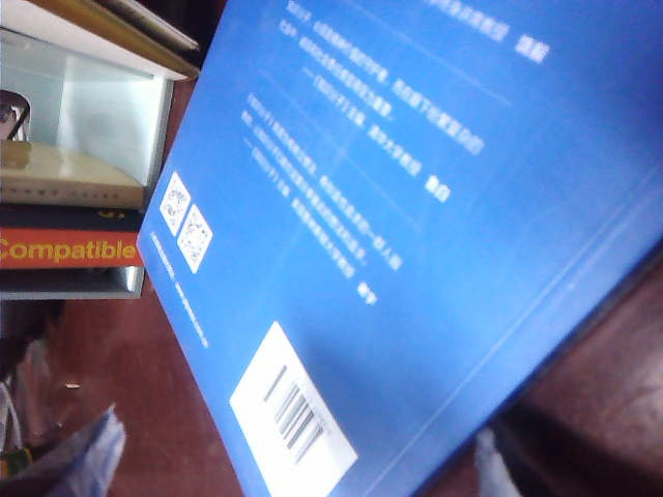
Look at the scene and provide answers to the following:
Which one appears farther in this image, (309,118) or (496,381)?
(309,118)

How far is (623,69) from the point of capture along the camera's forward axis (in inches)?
3.26

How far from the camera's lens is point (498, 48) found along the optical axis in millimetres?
100

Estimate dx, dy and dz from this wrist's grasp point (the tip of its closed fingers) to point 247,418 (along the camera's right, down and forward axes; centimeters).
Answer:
(-2.2, 1.8, 6.2)

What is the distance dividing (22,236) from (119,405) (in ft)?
0.420

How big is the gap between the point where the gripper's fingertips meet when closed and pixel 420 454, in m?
0.032

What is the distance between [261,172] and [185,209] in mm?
54

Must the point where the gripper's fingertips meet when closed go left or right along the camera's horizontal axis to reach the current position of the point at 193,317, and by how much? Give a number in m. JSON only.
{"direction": "left", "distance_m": 0.049}

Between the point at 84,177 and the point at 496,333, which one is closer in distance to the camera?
the point at 496,333

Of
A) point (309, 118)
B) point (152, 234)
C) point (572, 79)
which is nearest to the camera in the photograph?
point (572, 79)

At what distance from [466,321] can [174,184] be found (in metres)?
0.149

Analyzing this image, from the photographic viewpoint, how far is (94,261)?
234 millimetres

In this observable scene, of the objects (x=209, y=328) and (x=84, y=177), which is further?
(x=84, y=177)

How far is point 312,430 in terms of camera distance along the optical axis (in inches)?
5.28

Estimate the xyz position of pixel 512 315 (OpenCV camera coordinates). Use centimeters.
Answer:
(3.5, 1.3, 9.5)

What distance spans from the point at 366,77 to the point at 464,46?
3.0cm

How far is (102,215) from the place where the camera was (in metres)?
0.244

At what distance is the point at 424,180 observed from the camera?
11.2cm

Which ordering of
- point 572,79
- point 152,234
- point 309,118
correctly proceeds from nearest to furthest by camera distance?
point 572,79
point 309,118
point 152,234

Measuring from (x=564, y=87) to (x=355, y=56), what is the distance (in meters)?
0.060

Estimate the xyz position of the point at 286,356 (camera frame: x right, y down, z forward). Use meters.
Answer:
(-0.016, 0.033, 0.144)

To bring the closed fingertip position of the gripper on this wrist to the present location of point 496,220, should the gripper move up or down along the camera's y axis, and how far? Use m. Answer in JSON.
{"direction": "up", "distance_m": 0.044}

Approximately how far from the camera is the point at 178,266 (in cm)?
19.8

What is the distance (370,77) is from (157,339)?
18.9cm

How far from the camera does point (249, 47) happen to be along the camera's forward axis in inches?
6.63

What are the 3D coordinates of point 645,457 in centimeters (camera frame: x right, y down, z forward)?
(6.1, 4.1, 9.4)

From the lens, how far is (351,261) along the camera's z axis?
127mm
